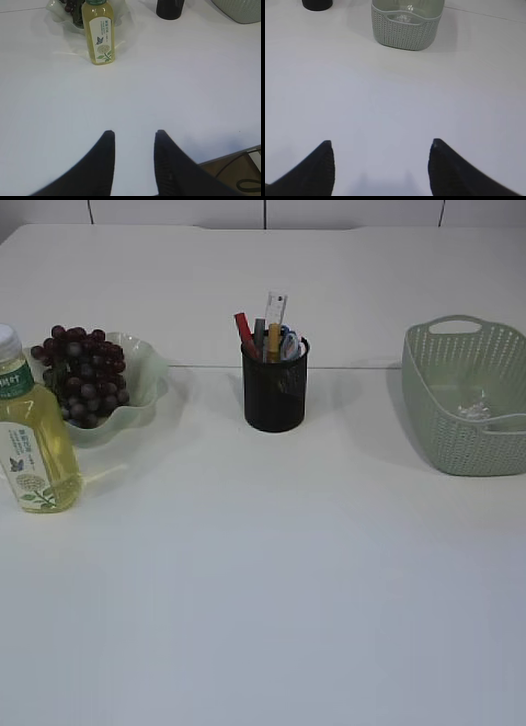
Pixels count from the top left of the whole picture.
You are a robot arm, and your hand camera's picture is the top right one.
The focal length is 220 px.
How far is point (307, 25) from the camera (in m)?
0.532
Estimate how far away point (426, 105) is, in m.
0.412
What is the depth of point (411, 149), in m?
0.355
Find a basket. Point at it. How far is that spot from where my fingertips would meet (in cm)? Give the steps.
Where the fingertips would meet: at (381, 145), depth ≈ 12.1 cm
Basket: at (407, 28), depth ≈ 45.2 cm
Ahead = object depth - fingertip depth = 45.2 - 12.1 = 33.1 cm
Right of the fingertips ≈ 5.0 cm
Down from the fingertips ≈ -16.9 cm
Total distance = √(ahead² + right² + down²) = √(33.1² + 5.0² + (-16.9)²) = 37.5 cm
